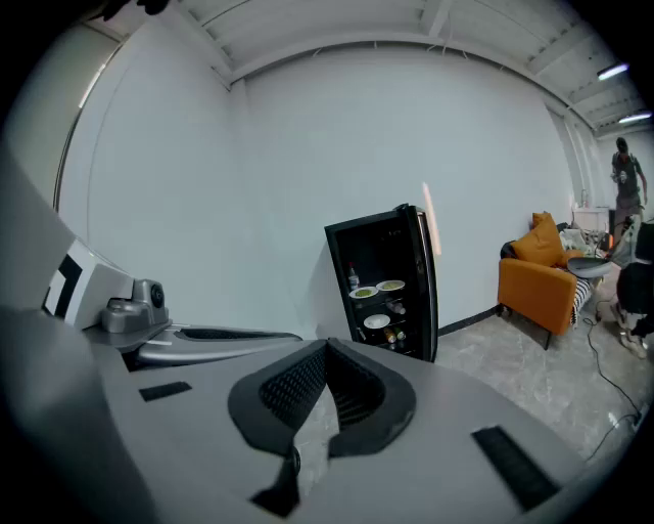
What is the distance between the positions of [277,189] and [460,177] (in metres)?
1.324

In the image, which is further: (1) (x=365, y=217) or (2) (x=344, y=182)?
(2) (x=344, y=182)

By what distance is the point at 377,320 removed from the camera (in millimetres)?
832

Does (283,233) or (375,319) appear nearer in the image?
(375,319)

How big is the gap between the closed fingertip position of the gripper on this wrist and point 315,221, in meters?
0.962

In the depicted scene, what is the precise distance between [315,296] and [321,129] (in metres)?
1.195

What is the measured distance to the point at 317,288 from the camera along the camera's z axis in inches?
42.10

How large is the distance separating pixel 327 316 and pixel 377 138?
4.310 ft

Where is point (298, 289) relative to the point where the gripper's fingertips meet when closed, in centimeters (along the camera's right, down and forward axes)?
(-19.9, 13.5, 97.8)

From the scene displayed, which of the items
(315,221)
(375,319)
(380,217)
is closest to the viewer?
(380,217)

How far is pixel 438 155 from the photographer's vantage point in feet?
2.728

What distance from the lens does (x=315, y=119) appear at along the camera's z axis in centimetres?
88.4

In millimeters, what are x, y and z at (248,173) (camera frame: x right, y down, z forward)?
(-579, -656, 974)

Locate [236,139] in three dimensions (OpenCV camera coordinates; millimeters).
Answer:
(-708, -956, 912)

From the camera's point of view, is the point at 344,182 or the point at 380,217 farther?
the point at 344,182

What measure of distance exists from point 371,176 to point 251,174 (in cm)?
84.6

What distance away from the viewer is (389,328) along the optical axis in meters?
0.951

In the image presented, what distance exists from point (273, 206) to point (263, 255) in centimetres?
35.3

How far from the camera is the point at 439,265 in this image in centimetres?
95.6

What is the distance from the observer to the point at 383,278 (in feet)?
3.186

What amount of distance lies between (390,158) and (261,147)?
931 millimetres

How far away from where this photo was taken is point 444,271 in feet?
3.141

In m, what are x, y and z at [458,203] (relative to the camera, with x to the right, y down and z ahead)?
(0.927, -0.423, 0.868)

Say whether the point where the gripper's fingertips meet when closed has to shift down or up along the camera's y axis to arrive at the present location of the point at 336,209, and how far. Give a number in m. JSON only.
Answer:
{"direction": "up", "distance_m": 0.404}

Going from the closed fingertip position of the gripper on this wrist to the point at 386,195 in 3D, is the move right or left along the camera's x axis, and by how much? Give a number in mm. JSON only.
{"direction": "right", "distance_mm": 394}

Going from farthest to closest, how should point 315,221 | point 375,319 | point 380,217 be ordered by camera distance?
point 315,221
point 375,319
point 380,217

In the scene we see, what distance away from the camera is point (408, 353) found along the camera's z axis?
0.840 meters
